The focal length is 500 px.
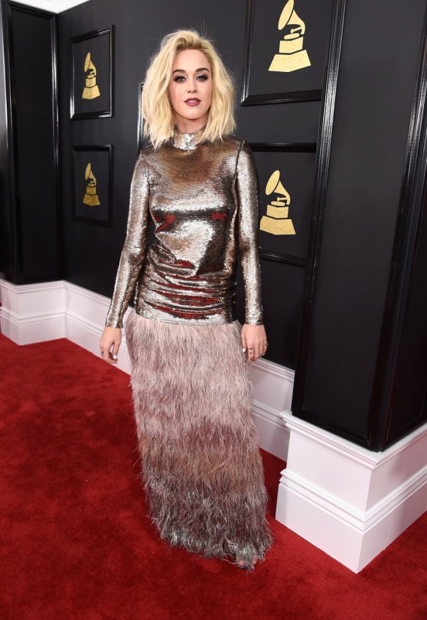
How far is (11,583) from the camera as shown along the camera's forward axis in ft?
5.35

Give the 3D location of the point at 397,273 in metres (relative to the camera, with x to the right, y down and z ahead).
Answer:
(0.55, -0.11, 1.48)

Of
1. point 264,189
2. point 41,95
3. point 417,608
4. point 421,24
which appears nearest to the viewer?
point 421,24

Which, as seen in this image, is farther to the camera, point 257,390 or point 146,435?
point 257,390

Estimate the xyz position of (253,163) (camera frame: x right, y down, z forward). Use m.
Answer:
(0.13, -0.47, 1.61)

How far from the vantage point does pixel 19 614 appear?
4.99 ft

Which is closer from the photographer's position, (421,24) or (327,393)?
(421,24)

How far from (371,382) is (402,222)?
1.68ft

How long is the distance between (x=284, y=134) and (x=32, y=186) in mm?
2178

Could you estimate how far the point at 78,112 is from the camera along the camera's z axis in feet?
11.3

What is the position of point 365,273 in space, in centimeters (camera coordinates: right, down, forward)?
(47, -11, 156)

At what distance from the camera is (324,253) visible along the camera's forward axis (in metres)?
1.66

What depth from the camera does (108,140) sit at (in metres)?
3.22

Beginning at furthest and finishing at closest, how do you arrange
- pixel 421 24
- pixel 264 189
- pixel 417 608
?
pixel 264 189 > pixel 417 608 > pixel 421 24

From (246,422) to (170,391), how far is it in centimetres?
28

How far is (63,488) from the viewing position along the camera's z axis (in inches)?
84.7

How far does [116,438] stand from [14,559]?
0.89 metres

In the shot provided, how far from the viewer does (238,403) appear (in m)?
1.69

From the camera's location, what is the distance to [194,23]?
2.50 m

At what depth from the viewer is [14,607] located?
1543mm

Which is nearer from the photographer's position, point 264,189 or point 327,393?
point 327,393

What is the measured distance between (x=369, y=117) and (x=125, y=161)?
1957mm

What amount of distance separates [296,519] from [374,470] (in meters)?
0.45
